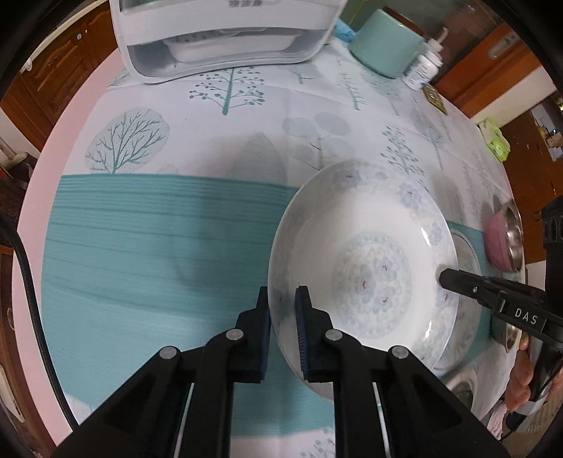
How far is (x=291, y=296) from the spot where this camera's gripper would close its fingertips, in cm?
0.9

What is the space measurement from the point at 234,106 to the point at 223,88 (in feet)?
0.112

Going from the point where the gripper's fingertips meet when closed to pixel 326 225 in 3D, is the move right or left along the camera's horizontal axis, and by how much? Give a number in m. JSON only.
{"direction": "right", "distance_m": 0.031}

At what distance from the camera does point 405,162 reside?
0.746 ft

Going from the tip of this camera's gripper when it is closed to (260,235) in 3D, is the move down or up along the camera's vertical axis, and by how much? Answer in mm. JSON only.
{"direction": "up", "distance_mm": 38}

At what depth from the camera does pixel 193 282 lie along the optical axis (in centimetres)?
14.6

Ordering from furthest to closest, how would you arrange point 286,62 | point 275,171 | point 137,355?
point 286,62 → point 275,171 → point 137,355

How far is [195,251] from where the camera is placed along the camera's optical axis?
0.151 m

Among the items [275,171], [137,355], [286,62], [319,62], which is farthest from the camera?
[319,62]

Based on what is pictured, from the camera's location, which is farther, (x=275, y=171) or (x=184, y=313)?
(x=275, y=171)

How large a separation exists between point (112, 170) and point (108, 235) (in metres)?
0.061

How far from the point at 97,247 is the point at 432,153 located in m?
0.423

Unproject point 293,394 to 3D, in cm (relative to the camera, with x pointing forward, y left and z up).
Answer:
(14.4, -1.1, -12.7)

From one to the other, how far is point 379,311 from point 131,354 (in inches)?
7.64

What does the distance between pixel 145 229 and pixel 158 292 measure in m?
0.050

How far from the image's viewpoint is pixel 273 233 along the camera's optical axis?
0.552 feet

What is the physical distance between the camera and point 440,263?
0.149 m

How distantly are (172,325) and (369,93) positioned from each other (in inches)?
14.35

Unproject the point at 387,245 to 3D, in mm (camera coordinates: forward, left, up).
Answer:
(152, -82, -5)

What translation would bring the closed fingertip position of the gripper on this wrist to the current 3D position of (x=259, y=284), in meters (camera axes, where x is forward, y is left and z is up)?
(0.027, 0.015, 0.001)

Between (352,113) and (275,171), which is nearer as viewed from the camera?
(275,171)

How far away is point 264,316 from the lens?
0.092 metres

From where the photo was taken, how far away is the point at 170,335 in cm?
13.4

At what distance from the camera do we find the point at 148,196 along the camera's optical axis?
0.150 m

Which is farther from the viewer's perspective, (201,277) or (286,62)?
(286,62)

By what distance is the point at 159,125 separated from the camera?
164 millimetres

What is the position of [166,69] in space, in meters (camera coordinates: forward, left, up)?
(0.159, 0.126, 0.187)
